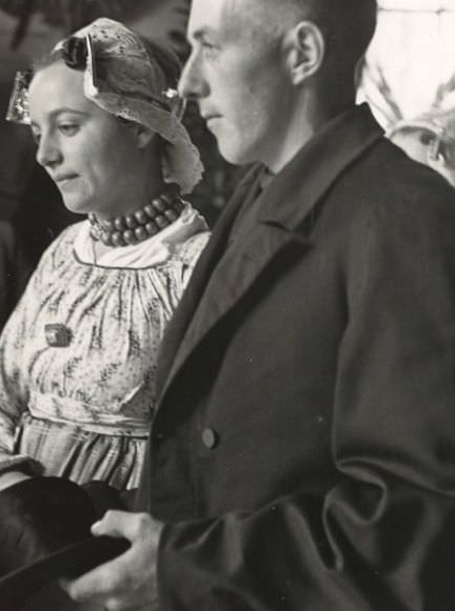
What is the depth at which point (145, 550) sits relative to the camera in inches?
49.6

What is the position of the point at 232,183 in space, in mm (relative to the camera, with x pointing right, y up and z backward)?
(6, 151, -1330)

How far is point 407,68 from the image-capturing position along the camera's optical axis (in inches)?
53.7

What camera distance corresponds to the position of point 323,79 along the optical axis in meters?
1.27

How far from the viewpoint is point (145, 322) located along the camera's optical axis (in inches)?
52.1

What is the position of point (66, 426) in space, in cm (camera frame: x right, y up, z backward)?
(-20, -15, -135)

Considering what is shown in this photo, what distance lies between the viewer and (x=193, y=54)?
1300 millimetres

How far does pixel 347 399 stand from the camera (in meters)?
1.22

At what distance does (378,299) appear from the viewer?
3.99 feet

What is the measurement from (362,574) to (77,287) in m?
0.50

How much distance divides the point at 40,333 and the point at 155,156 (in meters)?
0.27

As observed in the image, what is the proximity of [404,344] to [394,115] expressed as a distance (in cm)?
31

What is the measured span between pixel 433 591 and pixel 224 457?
0.96ft

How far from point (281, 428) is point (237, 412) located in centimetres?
6

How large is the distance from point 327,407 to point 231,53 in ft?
1.42

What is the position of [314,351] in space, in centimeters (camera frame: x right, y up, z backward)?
(10, -5, -124)

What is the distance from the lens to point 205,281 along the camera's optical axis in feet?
4.30

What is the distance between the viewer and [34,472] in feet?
4.47
